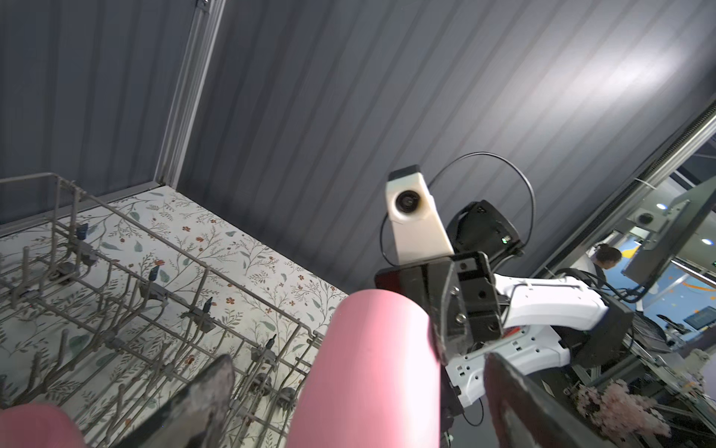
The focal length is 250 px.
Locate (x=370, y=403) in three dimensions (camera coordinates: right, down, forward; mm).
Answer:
(5, 74, 110)

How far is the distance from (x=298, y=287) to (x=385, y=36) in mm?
576

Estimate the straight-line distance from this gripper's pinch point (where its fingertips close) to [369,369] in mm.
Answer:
30

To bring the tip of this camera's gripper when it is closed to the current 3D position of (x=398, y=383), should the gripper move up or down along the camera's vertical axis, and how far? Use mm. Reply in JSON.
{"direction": "down", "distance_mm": 19}

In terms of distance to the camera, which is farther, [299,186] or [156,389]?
[299,186]

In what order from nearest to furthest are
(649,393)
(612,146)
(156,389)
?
(156,389)
(612,146)
(649,393)

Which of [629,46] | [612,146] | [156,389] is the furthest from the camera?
[612,146]

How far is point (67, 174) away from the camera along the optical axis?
0.47 metres

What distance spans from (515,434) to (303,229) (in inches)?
26.76

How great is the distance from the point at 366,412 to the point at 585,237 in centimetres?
77.2

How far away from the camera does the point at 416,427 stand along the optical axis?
111 millimetres

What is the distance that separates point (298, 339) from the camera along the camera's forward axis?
0.53 metres

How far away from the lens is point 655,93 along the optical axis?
1.732 feet

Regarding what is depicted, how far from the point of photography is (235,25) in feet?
1.83

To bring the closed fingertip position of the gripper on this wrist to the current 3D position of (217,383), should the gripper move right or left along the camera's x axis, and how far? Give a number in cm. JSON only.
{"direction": "left", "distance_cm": 4.7}

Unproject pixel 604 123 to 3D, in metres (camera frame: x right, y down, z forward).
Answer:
(0.546, -0.210, 0.556)

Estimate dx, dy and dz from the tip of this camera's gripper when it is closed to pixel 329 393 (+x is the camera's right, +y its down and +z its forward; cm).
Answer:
(-1.3, 2.2, 2.2)

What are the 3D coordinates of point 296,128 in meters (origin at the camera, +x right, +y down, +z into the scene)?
(-0.155, -0.223, 0.624)

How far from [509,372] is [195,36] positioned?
0.76 metres

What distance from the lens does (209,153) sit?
0.67 meters

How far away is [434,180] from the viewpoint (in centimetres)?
63.2

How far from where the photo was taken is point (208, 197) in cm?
72.0

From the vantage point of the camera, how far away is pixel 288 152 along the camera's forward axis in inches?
25.51

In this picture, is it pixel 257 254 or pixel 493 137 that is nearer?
pixel 493 137

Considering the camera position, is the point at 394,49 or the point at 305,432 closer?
the point at 305,432

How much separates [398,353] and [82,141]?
65.9 centimetres

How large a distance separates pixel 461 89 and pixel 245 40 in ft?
1.63
